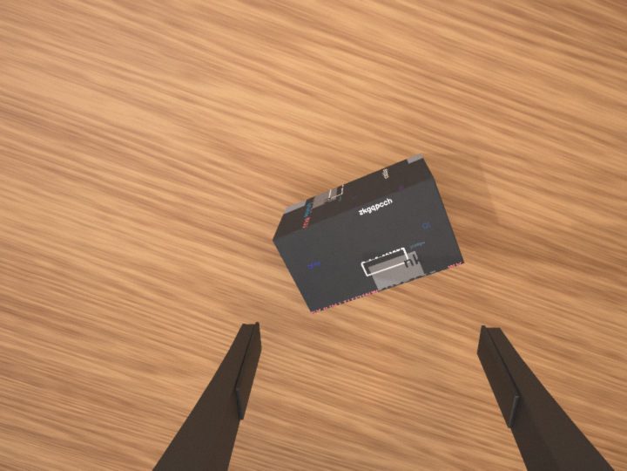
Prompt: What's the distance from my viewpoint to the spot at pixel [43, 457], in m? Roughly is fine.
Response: about 0.44 meters

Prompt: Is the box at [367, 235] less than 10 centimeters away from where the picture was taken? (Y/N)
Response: N

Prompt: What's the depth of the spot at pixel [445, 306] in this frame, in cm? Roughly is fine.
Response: about 32 centimeters

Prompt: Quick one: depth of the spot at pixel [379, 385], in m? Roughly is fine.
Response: about 0.36 meters

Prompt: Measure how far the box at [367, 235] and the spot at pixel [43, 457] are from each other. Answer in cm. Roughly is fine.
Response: about 42 centimeters

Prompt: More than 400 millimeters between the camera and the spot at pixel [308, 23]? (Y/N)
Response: N

